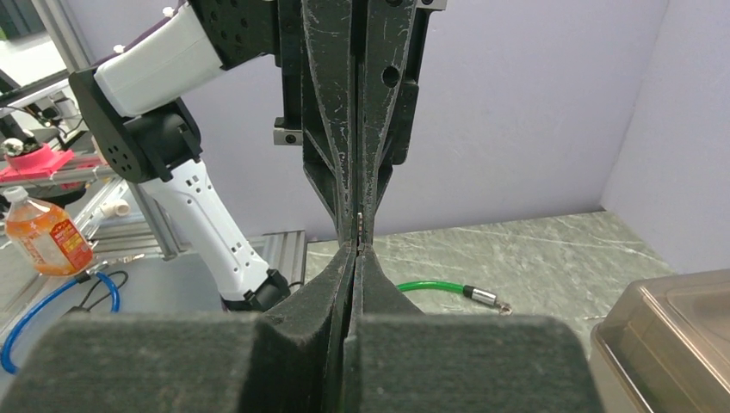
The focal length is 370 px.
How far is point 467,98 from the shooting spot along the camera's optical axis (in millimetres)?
720

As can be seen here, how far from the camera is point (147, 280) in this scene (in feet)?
2.503

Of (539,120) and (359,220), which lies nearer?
(359,220)

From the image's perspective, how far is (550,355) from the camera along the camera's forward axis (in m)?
0.031

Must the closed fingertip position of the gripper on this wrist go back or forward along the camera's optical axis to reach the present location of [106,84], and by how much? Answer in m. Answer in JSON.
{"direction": "forward", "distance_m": 0.220}

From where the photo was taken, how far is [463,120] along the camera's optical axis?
2.447 ft

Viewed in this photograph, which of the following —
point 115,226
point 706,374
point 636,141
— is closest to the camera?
point 706,374

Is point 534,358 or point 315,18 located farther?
point 315,18

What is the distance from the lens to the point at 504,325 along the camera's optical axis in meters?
0.033

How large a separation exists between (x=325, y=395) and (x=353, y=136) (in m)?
0.117

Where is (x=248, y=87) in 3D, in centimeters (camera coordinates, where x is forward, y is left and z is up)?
(66.8, 22.2, 21.1)

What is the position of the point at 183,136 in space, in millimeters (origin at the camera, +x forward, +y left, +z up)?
(443, 224, 82)

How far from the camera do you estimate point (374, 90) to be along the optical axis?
0.536 ft

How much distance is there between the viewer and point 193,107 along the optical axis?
2.218ft

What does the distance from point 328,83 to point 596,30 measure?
717mm

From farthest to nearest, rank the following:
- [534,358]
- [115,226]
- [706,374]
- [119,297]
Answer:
[115,226] → [119,297] → [706,374] → [534,358]

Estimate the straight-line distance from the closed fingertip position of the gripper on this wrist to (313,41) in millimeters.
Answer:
90

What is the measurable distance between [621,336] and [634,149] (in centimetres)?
49.7

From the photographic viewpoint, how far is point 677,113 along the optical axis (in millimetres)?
666

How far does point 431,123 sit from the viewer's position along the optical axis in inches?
29.20

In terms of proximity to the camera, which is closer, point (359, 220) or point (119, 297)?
point (359, 220)

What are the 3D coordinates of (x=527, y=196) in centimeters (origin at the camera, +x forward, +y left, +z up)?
(86.9, -36.3, 1.9)

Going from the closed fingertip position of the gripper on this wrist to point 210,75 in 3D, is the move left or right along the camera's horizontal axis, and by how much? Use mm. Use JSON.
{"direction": "left", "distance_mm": 131}

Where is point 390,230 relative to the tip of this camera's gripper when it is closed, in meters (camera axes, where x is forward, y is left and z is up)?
(0.732, -0.050, -0.041)

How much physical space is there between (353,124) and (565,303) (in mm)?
638

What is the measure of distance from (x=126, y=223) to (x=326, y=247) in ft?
1.763

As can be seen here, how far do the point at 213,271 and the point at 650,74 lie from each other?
0.855 metres
